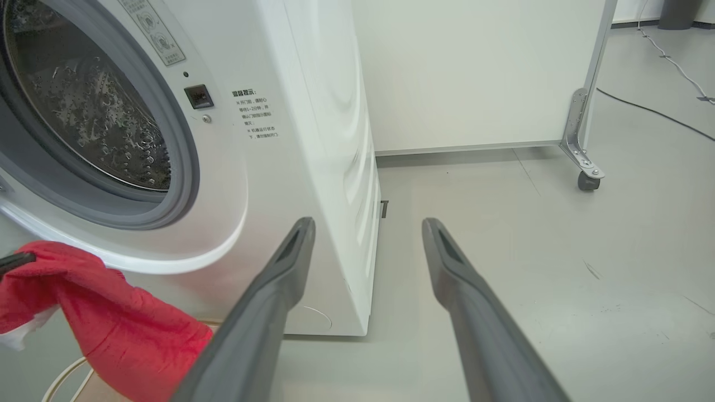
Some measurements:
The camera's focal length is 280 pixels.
need distance the white panel at (475, 72) to the spot at (155, 342)
A. 1573 millimetres
B. 885 millimetres
B
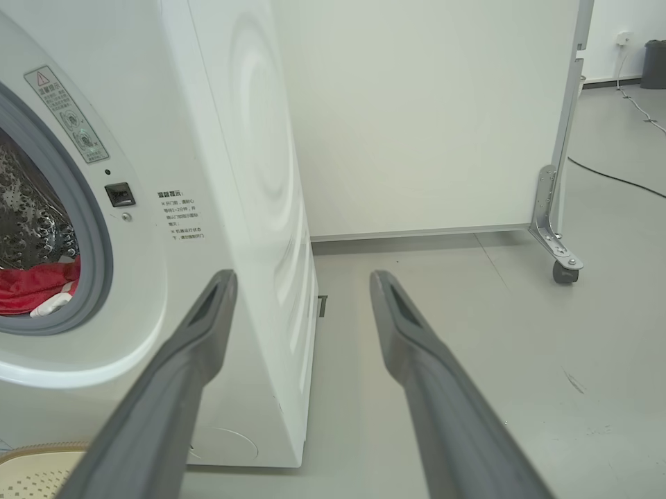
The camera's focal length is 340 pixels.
need distance the spot at (249, 128) to the white panel at (422, 118)
A. 555 millimetres
B. 271 millimetres
A
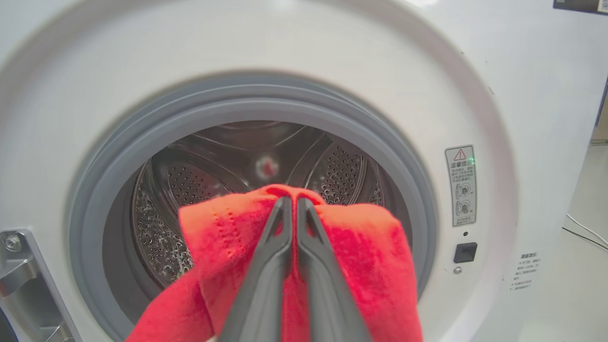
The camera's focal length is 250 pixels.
need distance the spot at (85, 304) to the spot at (137, 0)
A. 364 millimetres
B. 251 millimetres
C. 526 millimetres
D. 174 millimetres
B
